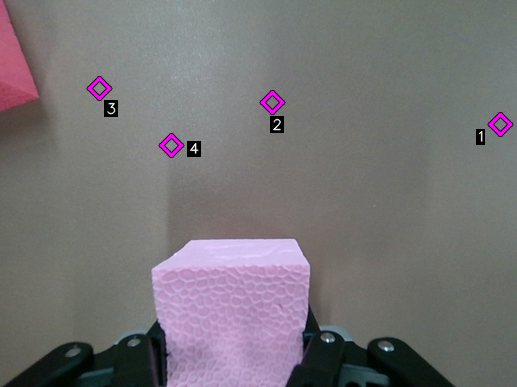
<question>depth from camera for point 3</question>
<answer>0.179 metres</answer>
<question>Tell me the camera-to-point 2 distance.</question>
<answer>0.180 metres</answer>
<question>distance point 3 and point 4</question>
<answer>0.053 metres</answer>
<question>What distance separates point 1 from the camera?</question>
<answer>0.181 metres</answer>
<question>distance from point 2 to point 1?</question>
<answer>0.134 metres</answer>
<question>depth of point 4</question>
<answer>0.181 metres</answer>
